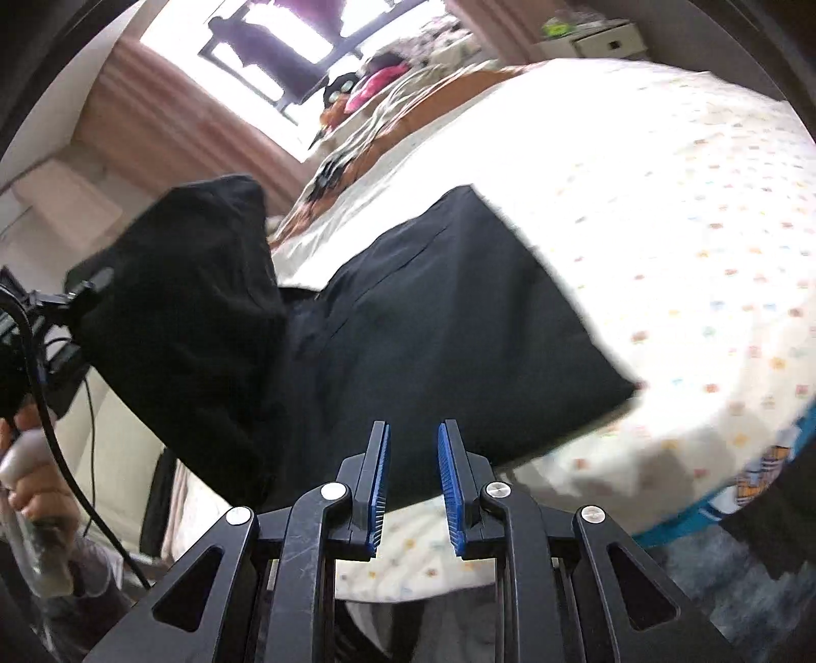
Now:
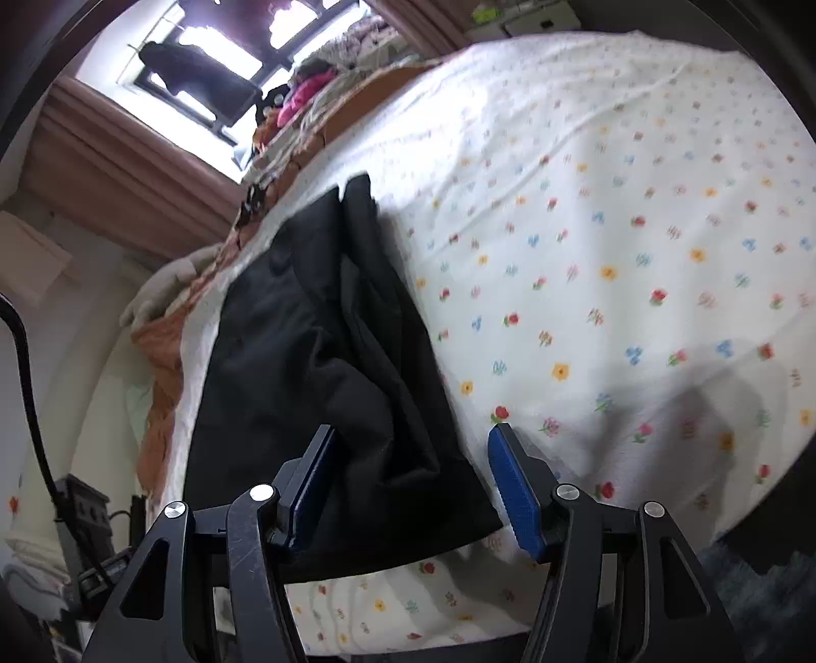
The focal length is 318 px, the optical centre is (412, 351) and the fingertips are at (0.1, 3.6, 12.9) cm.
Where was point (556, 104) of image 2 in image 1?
[649, 131]
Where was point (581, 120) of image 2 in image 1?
[672, 149]
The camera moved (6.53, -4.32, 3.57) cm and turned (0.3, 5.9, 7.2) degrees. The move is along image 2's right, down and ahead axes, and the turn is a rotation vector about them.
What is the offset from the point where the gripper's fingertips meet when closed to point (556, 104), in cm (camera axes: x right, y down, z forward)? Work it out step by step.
In image 1: (649, 131)
Lens distortion: too large to triangulate
Depth: about 15.5 cm
Right of the camera: about 10.1 cm
Down from the camera: about -17.5 cm
From the fingertips = (right, down, depth) - fingertips = (10.1, -17.5, 15.5) - (0.1, 3.6, 12.9) = (10.0, -21.1, 2.6) cm
If I closed now, would that point be between the fingertips? no
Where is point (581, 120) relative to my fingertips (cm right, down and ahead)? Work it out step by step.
In image 1: (672, 149)
Lens distortion: too large to triangulate
Depth: about 13.5 cm
Right of the camera: about 10.4 cm
Down from the camera: about -14.3 cm
From the fingertips = (right, down, depth) - fingertips = (10.4, -14.3, 13.5) - (0.1, 3.6, 12.9) = (10.3, -17.9, 0.6) cm
If I closed now, would that point be between the fingertips? no
